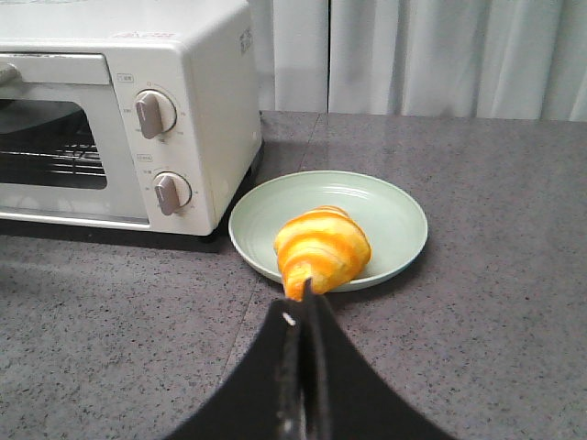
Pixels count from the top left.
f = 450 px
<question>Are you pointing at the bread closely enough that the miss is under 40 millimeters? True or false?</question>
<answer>false</answer>
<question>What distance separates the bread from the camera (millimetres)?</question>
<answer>356</answer>
